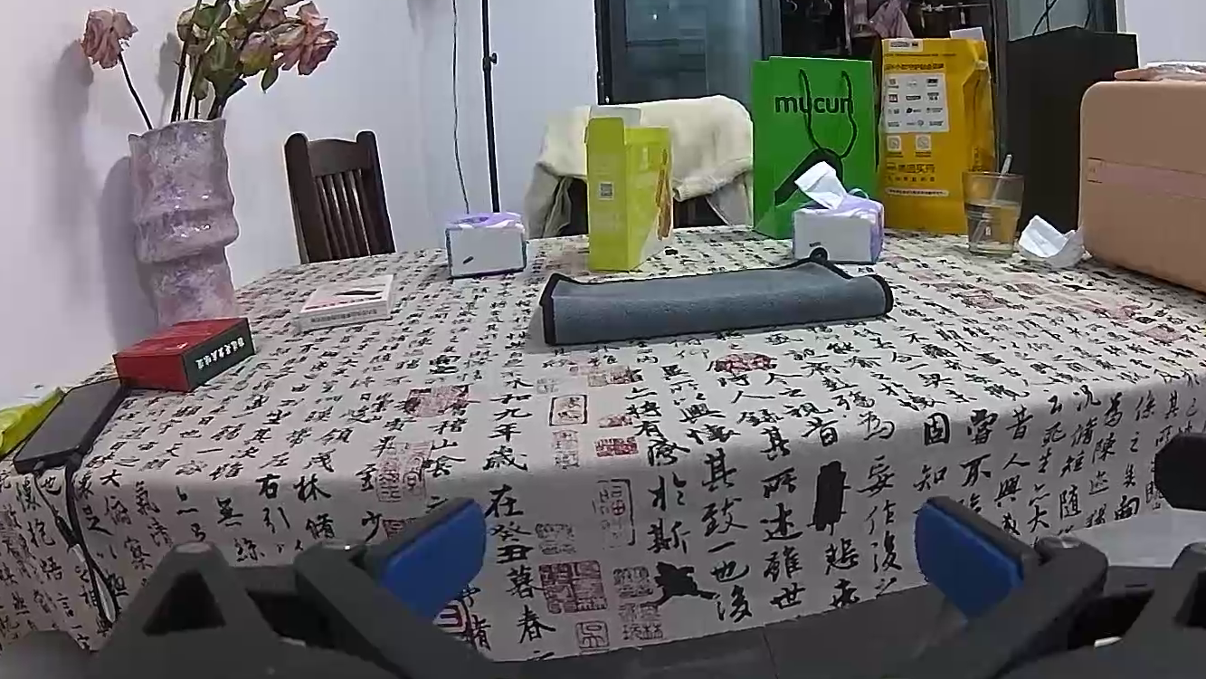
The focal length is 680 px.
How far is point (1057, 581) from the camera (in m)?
0.076
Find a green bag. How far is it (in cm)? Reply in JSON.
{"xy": [813, 110], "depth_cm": 95.1}
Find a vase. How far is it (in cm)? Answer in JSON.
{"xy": [185, 221], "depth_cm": 56.8}
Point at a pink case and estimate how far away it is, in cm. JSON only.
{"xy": [1201, 176], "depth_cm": 56.5}
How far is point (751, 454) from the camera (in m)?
0.358
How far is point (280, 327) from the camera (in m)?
0.626
